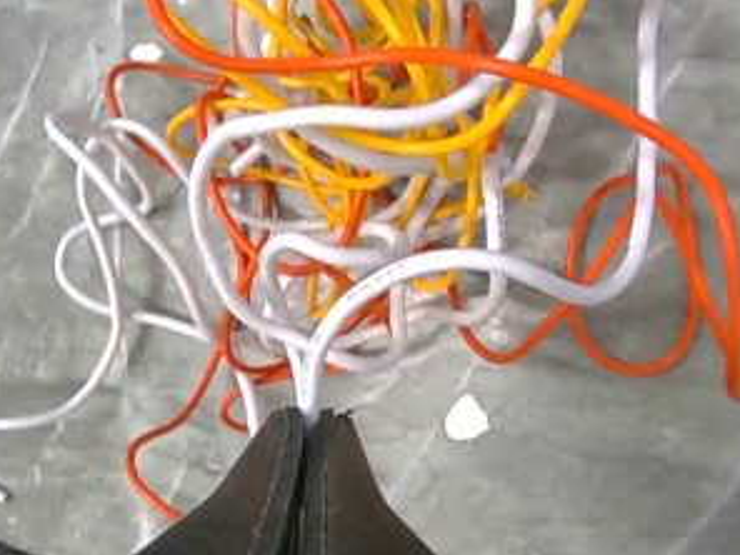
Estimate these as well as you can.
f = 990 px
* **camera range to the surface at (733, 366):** 177 millimeters
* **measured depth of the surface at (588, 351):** 188 millimeters
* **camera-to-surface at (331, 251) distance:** 175 millimeters
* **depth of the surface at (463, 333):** 197 millimeters
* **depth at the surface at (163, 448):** 234 millimeters
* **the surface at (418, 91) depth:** 164 millimeters
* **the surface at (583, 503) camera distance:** 194 millimeters
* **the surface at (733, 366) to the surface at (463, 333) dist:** 51 millimeters
